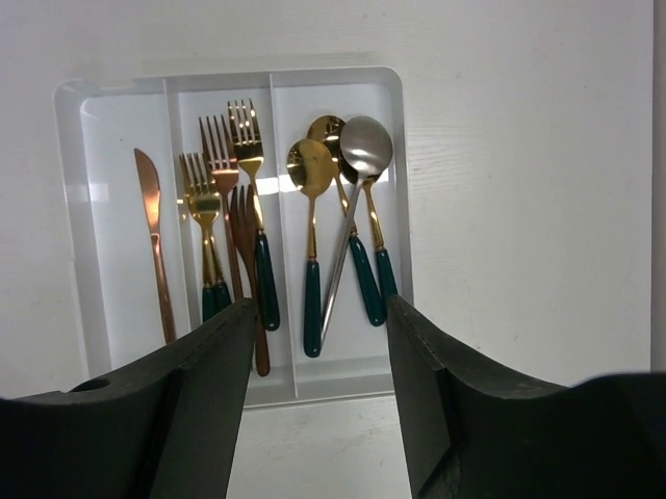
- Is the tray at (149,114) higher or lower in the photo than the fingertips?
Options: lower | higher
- higher
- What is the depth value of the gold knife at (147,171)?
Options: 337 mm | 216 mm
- 337 mm
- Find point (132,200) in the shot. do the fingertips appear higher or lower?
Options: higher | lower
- lower
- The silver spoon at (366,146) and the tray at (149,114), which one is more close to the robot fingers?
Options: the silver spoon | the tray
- the silver spoon
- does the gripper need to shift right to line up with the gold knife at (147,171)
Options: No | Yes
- No
